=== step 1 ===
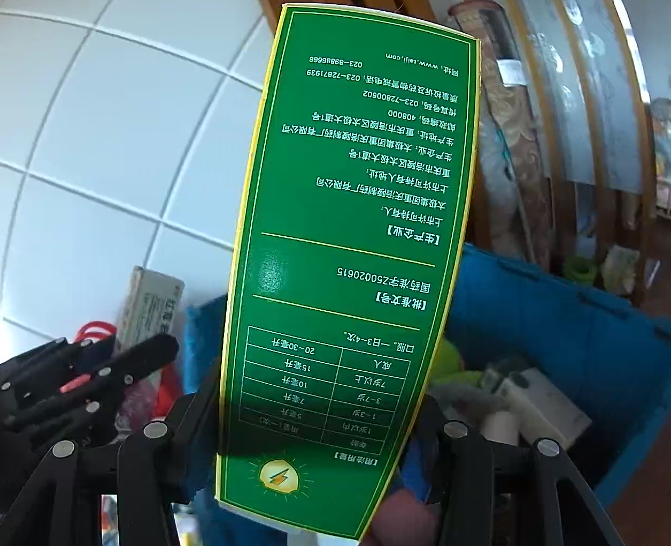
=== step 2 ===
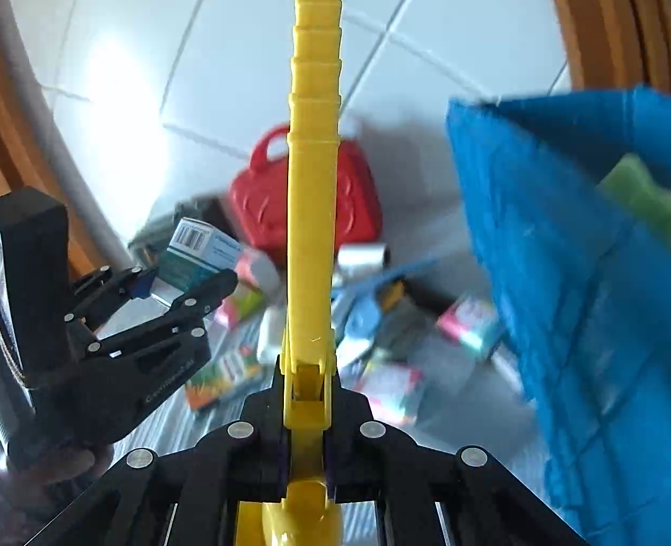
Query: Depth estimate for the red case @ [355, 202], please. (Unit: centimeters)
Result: 65.6 cm
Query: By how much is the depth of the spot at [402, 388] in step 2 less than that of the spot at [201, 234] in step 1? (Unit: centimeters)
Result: 40.3 cm
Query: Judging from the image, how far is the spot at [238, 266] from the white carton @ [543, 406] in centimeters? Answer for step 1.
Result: 32.7 cm
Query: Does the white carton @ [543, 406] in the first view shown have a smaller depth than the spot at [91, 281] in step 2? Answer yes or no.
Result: No
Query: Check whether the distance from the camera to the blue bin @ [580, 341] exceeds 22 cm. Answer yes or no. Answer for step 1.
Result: Yes
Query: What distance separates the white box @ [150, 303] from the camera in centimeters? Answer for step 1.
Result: 16.7 cm
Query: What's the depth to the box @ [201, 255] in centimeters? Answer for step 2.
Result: 20.3 cm
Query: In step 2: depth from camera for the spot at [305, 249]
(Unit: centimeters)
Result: 7.4 cm
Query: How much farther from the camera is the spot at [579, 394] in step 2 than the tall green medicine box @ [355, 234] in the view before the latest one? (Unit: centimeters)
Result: 8.8 cm
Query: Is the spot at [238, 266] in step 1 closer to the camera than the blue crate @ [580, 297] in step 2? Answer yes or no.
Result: Yes
